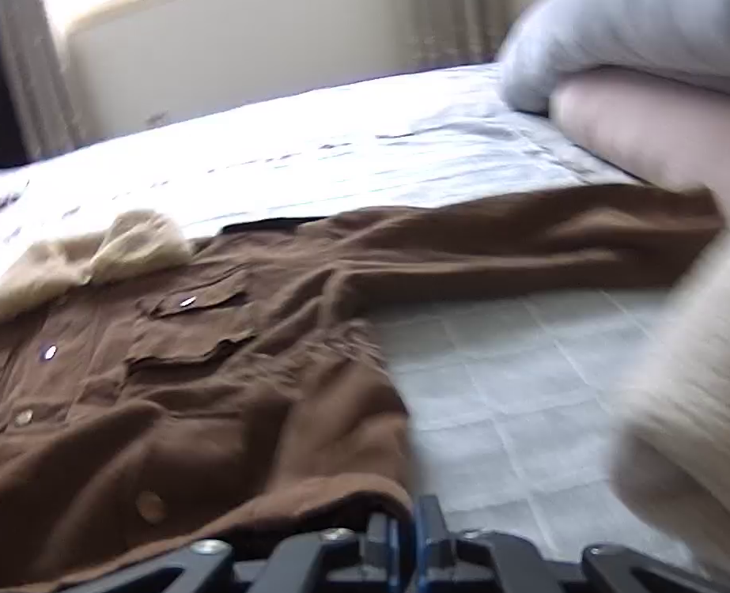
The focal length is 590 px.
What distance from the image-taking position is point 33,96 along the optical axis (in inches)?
84.89

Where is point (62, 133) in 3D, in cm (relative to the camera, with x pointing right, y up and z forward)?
(-131.9, 74.7, 227.0)

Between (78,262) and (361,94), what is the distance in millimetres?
949

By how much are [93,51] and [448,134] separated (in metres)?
2.029

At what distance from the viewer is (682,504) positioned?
0.190 m

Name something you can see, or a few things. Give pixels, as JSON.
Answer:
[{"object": "jacket", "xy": [77, 412]}]

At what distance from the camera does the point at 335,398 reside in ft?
1.175

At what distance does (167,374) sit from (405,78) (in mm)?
1348

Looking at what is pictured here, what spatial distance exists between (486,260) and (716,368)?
36.5 centimetres

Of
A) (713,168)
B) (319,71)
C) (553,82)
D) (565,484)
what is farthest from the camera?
(319,71)

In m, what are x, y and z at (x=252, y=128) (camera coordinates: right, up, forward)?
(-0.256, 0.386, 1.288)

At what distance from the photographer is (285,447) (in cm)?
34.1

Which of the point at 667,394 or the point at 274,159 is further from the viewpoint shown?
the point at 274,159

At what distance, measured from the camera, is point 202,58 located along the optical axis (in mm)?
2378

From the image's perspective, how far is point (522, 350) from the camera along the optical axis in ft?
1.394

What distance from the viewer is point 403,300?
49.3 cm

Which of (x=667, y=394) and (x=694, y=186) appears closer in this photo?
(x=667, y=394)

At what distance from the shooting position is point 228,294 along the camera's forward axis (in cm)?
53.4
